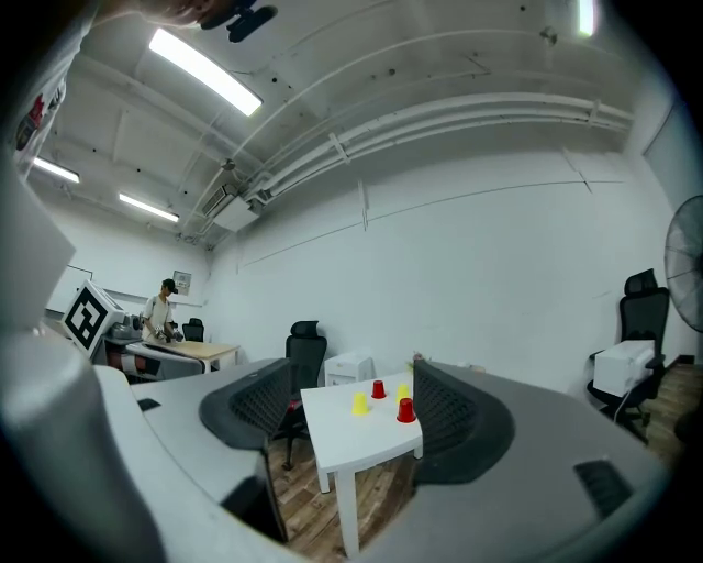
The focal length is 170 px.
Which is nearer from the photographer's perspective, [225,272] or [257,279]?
[257,279]

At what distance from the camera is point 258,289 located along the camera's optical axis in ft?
7.962

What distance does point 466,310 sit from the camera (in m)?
1.116

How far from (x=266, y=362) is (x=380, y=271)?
4.888 ft

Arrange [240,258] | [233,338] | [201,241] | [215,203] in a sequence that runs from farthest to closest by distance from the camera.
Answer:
[201,241], [240,258], [233,338], [215,203]

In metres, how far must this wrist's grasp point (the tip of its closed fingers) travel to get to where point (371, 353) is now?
1.442

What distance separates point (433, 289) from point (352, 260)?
33.13 inches

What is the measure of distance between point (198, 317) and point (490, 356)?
581.7cm

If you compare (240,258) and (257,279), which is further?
(240,258)

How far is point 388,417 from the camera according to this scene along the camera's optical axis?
53.4 centimetres

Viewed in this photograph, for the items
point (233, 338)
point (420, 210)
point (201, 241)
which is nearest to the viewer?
point (420, 210)

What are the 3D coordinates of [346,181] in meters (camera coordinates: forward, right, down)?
(2.018, -0.068, -1.287)

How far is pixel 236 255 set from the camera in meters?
3.133

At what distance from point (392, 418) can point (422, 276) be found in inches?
42.59

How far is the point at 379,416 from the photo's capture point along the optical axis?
21.56 inches

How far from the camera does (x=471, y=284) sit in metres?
1.134

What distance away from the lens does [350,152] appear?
149.3cm

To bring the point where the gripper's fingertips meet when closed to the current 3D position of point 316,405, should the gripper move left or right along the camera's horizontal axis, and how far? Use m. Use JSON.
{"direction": "left", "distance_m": 0.155}

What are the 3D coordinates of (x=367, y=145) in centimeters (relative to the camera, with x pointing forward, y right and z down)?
(140.9, 15.9, -134.7)

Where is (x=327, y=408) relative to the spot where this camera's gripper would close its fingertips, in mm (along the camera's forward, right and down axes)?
(522, -99, 527)

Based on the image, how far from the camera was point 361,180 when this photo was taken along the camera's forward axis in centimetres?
184.7

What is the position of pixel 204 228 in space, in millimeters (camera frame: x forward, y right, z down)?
(3099, -3496, -1210)

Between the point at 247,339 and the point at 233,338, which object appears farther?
the point at 233,338

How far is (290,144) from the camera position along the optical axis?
5.802ft

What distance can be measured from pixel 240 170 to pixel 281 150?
79.0 cm

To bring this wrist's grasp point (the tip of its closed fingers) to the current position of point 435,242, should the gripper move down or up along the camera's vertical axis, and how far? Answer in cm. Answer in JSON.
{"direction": "up", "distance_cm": 37.0}

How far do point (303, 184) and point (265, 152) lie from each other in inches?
31.12
